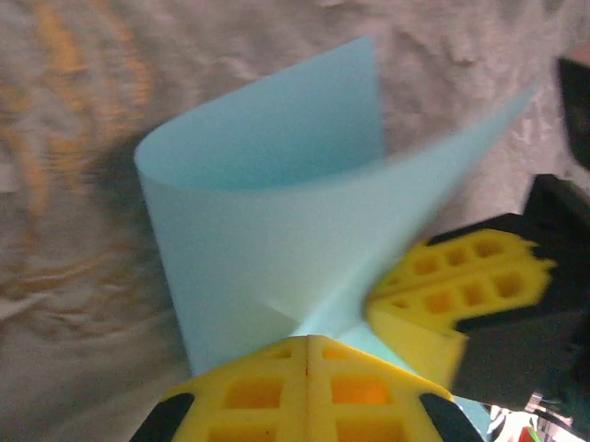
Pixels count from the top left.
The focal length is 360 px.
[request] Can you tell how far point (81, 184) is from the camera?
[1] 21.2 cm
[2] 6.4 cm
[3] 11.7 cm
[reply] 2
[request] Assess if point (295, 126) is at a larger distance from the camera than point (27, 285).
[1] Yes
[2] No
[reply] 1
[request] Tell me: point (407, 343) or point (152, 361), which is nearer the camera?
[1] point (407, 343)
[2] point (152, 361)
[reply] 2
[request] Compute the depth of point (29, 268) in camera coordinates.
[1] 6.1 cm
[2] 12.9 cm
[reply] 1
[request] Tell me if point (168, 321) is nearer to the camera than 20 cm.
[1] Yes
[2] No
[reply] 1
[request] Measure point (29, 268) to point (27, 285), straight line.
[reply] 0.3 cm
